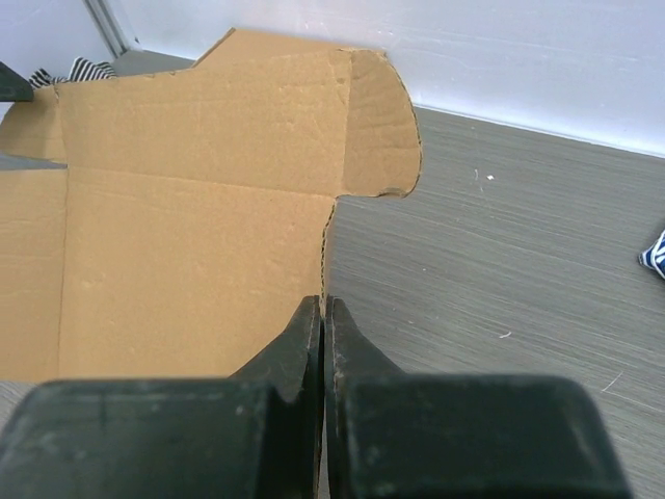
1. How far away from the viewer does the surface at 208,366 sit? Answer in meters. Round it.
Approximately 0.22 m.
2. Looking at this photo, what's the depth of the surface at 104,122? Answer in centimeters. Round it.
Approximately 25 cm.
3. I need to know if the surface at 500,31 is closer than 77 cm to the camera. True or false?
True.
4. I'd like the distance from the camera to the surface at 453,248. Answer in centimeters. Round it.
Approximately 45 cm.
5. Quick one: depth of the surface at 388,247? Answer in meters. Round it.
Approximately 0.45 m.
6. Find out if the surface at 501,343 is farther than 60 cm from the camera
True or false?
False.
